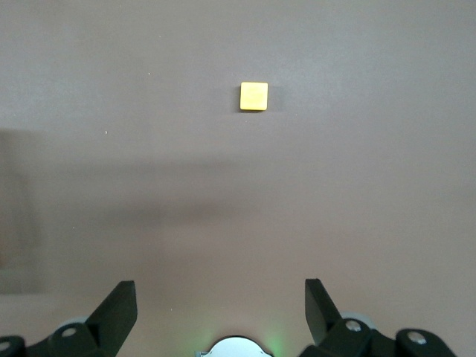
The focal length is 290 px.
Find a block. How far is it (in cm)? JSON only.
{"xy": [253, 98], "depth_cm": 55.2}
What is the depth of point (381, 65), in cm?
56.8
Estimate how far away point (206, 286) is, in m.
0.685
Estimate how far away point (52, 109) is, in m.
0.606
